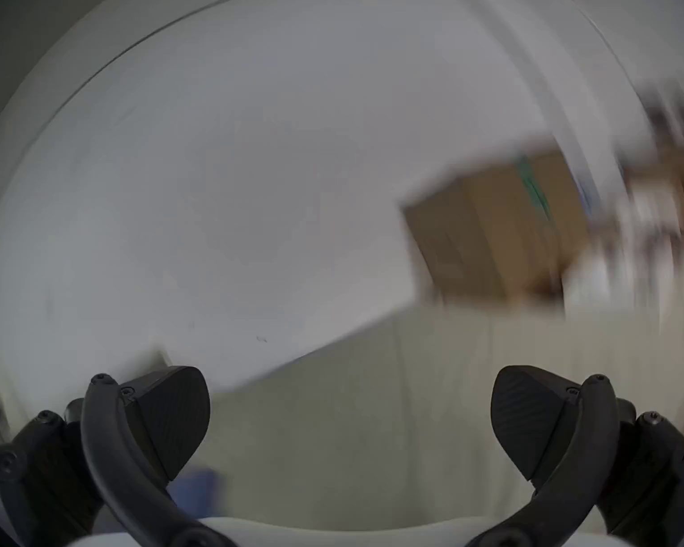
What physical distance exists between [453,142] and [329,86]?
0.802m

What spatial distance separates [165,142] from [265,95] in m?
0.670

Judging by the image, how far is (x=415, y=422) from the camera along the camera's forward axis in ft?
1.533

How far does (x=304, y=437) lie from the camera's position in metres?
0.601

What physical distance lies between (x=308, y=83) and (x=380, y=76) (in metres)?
0.440

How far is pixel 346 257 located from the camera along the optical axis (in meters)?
1.252

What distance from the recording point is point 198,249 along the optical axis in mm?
1186

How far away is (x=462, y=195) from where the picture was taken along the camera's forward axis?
675 mm

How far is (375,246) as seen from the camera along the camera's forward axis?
126.1 cm

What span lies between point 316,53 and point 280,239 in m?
1.197

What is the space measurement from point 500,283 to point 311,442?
70.5 centimetres

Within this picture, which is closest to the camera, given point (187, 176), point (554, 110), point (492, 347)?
point (492, 347)

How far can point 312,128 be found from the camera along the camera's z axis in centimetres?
120.5

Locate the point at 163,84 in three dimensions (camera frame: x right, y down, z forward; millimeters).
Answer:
(-1240, -1242, 1109)

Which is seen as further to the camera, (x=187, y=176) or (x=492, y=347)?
(x=187, y=176)

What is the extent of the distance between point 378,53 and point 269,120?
33.26 inches

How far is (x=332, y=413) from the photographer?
0.654 meters

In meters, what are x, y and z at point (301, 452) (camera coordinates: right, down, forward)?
(-0.104, 0.455, 0.541)

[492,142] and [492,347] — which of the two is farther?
[492,142]

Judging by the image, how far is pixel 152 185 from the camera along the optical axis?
1146mm

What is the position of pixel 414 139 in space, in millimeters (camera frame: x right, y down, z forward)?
(404, -741, 1241)

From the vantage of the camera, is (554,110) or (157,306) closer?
(157,306)

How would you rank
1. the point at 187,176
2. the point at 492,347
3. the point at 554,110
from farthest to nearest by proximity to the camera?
1. the point at 554,110
2. the point at 187,176
3. the point at 492,347
